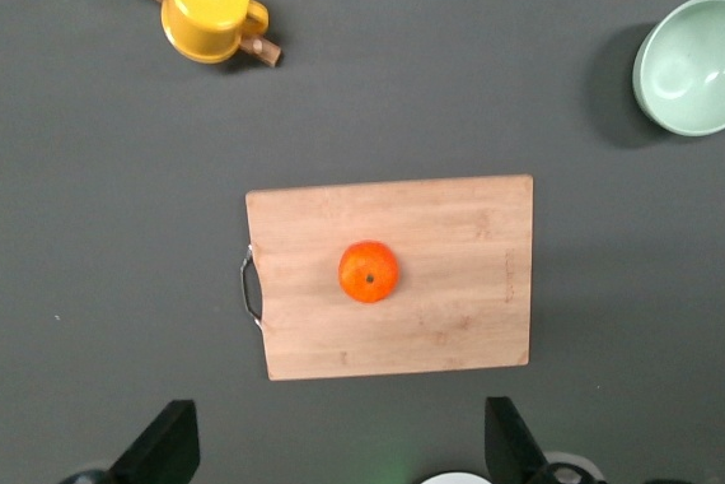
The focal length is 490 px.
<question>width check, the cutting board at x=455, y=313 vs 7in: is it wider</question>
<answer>Yes</answer>
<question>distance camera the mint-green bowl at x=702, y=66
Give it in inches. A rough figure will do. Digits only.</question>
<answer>21</answer>
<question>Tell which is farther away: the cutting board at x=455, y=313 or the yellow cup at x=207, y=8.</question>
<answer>cutting board</answer>
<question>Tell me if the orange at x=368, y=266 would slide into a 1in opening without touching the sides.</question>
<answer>No</answer>
